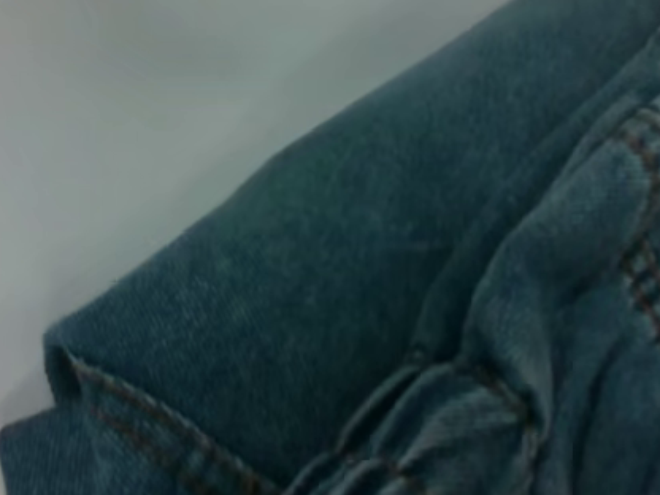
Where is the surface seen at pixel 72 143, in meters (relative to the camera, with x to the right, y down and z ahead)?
(-0.051, -0.021, 0.188)

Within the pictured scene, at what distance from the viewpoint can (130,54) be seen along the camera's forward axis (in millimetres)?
198

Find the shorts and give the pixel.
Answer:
[395, 351]

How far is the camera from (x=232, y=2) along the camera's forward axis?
0.702ft

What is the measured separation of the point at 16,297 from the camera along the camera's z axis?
0.577ft

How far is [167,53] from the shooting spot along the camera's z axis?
20.2 cm

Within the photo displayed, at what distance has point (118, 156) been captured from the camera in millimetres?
192

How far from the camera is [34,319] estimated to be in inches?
6.95

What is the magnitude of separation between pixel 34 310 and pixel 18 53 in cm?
5.1

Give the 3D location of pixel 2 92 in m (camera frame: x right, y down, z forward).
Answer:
(-0.063, -0.030, 0.183)

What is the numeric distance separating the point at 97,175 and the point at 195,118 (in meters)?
0.03

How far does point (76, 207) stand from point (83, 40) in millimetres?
36

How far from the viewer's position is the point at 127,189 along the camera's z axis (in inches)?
7.52

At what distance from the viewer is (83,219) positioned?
185 mm
